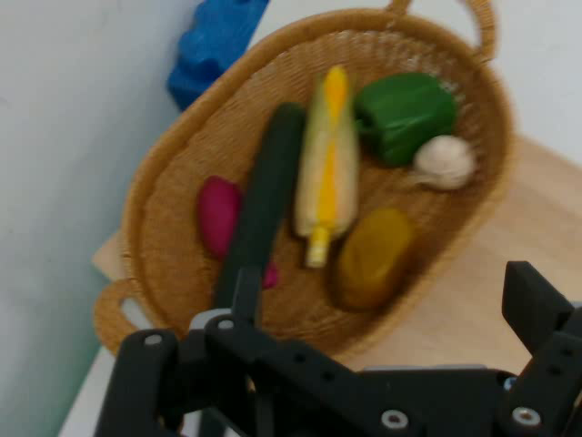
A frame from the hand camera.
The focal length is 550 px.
[request] depth of the green pepper
(Unit: centimetres) Leave out the unit.
[reply] 47.6
[request] What's the range from the camera to the long dark cucumber in centimetres? Leave out the unit.
[reply] 46.0
[request] From this photo, how wide is the corn cob in centimetres? Leave out the unit.
[reply] 5.2
[request] I'm curious how wide the garlic bulb is. (Unit: centimetres) Leave out the unit.
[reply] 5.2
